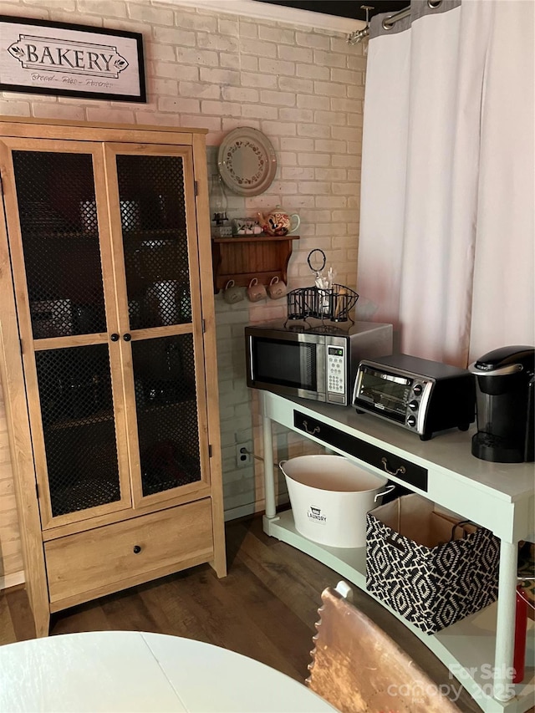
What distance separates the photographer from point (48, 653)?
117cm

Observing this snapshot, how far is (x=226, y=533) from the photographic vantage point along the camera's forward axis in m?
2.97

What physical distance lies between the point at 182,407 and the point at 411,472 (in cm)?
98

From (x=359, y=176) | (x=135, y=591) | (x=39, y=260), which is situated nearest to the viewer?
(x=39, y=260)

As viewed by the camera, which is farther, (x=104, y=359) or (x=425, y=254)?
(x=425, y=254)

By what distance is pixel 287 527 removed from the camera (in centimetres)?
284

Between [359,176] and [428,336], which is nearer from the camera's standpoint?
[428,336]

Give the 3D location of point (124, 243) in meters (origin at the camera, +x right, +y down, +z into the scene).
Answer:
(-0.54, -0.42, 2.18)

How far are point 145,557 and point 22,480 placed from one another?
62cm

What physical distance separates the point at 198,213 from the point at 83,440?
3.24 feet

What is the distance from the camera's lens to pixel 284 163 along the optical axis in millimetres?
2916

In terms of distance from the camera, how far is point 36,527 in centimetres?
216

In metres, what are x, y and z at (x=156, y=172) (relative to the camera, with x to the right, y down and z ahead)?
(-0.42, -0.70, 2.21)

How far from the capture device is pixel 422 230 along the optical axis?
2629 millimetres

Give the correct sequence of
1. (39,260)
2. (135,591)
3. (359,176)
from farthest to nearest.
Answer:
1. (359,176)
2. (135,591)
3. (39,260)

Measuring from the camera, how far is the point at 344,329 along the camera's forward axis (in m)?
2.46

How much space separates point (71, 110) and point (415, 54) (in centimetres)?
149

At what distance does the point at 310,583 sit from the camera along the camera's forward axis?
2535mm

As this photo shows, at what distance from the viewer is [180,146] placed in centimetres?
222

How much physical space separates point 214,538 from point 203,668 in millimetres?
1476

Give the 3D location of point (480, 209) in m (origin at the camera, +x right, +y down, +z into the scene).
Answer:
(0.84, -0.58, 2.30)

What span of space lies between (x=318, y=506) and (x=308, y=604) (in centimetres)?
41

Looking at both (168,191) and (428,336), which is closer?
(168,191)
